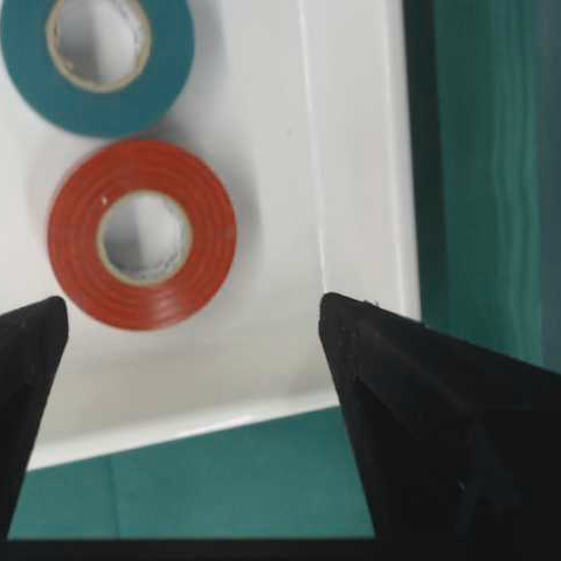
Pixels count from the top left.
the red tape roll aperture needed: 7 centimeters.
